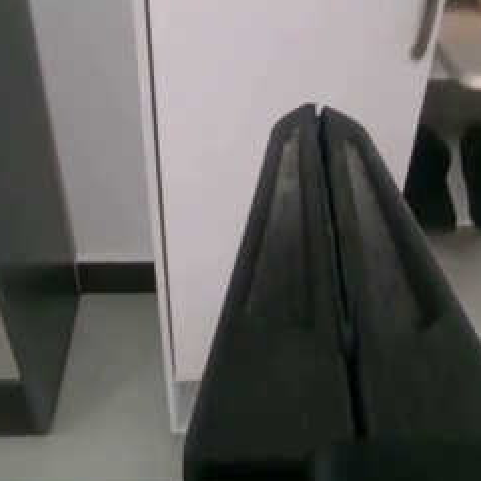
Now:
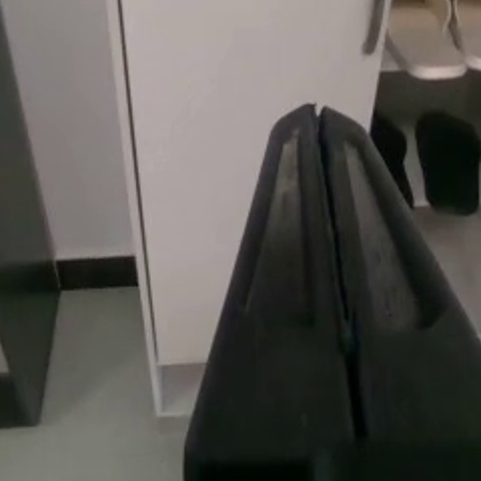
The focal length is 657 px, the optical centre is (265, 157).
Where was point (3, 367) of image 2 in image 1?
[14, 373]
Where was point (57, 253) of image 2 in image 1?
[78, 255]
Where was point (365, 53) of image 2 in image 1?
[413, 58]
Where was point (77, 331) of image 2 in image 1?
[95, 337]
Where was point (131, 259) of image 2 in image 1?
[151, 264]
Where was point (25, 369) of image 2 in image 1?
[37, 375]
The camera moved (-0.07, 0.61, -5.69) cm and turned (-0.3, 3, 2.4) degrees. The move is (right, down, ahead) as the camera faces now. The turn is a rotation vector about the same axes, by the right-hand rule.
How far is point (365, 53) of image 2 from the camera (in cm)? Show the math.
Match in image 1: (413, 58)
Lens distortion: small
Corrected for the turn = (413, 58) rotated by (0.3, -3, -2.4) degrees = (373, 50)
Shift in x = 373 − 365 = 8 px, too small to triangulate
Estimated depth ≈ 68.6 cm
